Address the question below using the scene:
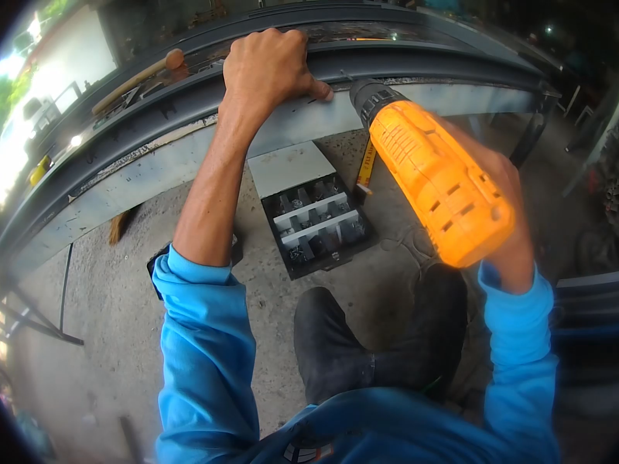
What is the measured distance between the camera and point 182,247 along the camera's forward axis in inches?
8.50

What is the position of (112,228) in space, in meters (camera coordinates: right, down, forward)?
(-1.368, -0.020, 1.218)

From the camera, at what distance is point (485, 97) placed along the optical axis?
0.317 meters

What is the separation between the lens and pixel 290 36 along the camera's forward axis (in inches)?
6.48

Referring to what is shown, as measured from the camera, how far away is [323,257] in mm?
928

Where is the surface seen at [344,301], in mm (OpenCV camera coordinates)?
(134, 270, 895)

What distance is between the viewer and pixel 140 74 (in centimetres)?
38.6

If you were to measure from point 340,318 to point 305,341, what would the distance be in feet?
0.363

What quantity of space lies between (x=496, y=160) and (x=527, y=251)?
0.247 ft

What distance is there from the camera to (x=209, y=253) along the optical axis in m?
0.223

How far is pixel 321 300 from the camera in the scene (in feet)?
2.056

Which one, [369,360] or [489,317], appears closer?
[489,317]

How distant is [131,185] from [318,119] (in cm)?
28.4

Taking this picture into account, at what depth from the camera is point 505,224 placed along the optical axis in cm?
8.4

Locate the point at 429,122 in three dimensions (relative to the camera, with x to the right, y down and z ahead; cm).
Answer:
(7.5, -7.0, 12.5)

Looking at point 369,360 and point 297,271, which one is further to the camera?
point 297,271

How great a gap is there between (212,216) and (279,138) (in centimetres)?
15.4

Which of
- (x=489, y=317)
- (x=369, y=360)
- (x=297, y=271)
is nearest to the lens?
(x=489, y=317)

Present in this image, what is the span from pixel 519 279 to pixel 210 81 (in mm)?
366

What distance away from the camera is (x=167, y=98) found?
0.208m

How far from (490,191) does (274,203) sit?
3.369 feet

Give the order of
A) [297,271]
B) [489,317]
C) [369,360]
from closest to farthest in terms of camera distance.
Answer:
[489,317] → [369,360] → [297,271]
